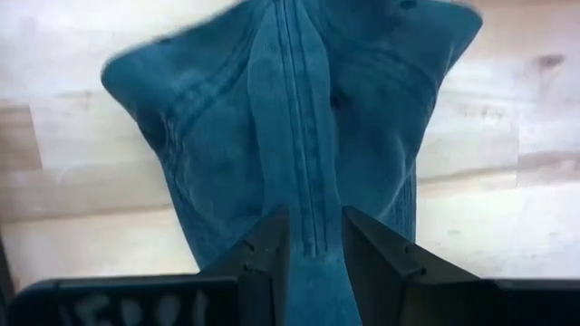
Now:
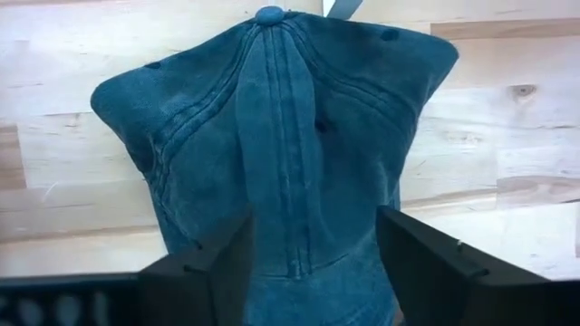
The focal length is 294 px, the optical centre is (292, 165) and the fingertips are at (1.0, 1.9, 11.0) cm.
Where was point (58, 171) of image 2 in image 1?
[72, 151]
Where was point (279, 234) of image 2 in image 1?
[295, 210]
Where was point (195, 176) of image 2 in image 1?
[208, 152]
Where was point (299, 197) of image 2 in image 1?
[315, 172]
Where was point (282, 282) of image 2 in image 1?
[298, 260]
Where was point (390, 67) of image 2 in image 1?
[408, 36]
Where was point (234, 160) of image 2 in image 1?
[247, 136]
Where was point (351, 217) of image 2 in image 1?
[367, 194]
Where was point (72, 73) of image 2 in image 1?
[78, 51]
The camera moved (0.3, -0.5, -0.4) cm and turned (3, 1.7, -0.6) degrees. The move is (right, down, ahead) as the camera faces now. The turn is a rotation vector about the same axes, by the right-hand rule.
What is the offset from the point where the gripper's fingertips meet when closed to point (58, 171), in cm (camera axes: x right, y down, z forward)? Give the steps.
Same point in image 1: (72, 151)
Lens distortion: small
Without the rotation = (72, 151) rotated by (-3, -1.7, 0.6) degrees = (58, 164)
Parallax in y = 164 - 171 = -7 px, too small to triangulate
Estimated depth ≈ 19.4 cm
Right of the camera ≈ -15.7 cm
Down from the camera ≈ 0.4 cm
Offset = (right, down, depth) - fingertips = (-15.7, 0.4, 19.4) - (1.0, 1.9, 11.0) = (-16.7, -1.5, 8.4) cm
If I closed now, would that point be between the fingertips? no
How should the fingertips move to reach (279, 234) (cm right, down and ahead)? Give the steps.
Same point in image 1: (295, 210)
Lens distortion: small
Without the rotation = (295, 210) rotated by (-3, -1.7, 0.6) degrees = (286, 226)
Parallax in y = 226 - 234 = -8 px, too small to triangulate
Estimated depth ≈ 16.5 cm
Right of the camera = (x - centre x) · depth / focal length = (279 - 292) · 16.5 / 294 = -0.7 cm
Down from the camera = (y - centre y) · depth / focal length = (234 - 165) · 16.5 / 294 = 3.9 cm
Offset = (right, down, depth) - fingertips = (-0.7, 3.9, 16.5) - (1.0, 1.9, 11.0) = (-1.7, 2.0, 5.5) cm
If I closed now, would that point be between the fingertips? no
